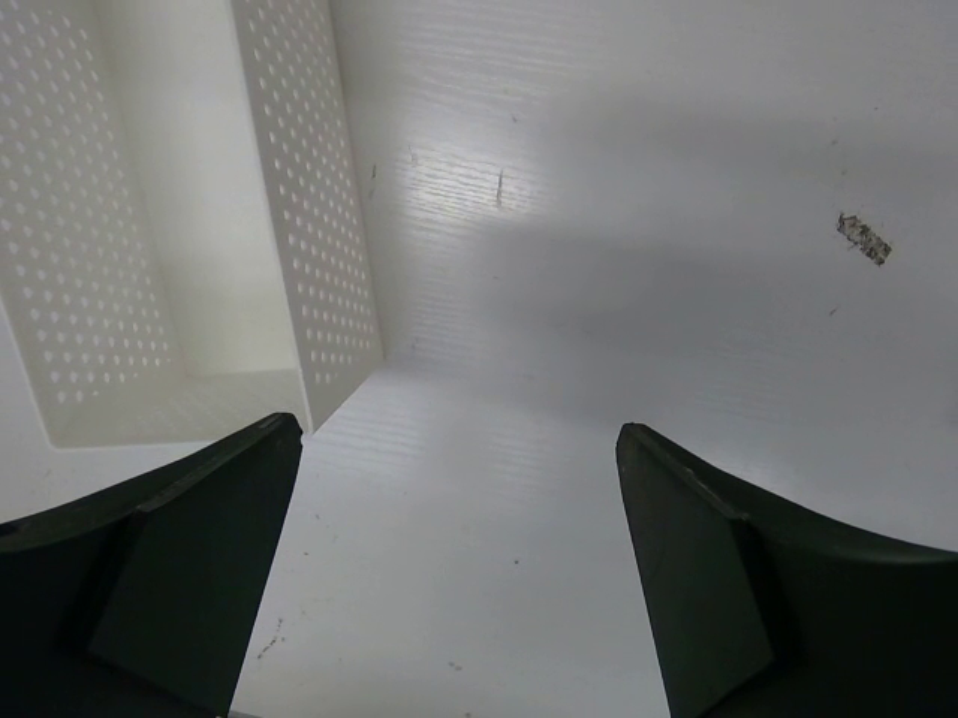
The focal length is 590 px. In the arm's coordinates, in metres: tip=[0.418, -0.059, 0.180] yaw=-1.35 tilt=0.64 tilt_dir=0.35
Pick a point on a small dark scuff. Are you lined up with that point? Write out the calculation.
Small dark scuff: pixel (862, 238)
Where the gripper would land if lowered vertically: (499, 319)
Offset right in the picture ≈ 0.172 m
Offset up in the picture ≈ 0.043 m
Picture right, in the arm's axes = (cos(yaw), sin(yaw)) = (cos(-1.35), sin(-1.35)) = (0.219, -0.976)
Picture up, in the arm's axes = (-sin(yaw), cos(yaw)) = (0.976, 0.219)
Move = offset right × picture right + offset up × picture up = 0.172 × (0.219, -0.976) + 0.043 × (0.976, 0.219) = (0.080, -0.158) m
Target = tip + move = (0.418, -0.059) + (0.080, -0.158) = (0.498, -0.217) m
Length of the move = √(0.080² + (-0.158)²) = 0.177 m
Lined up (within 0.02 m)? 0.177 ≥ 0.02, so no
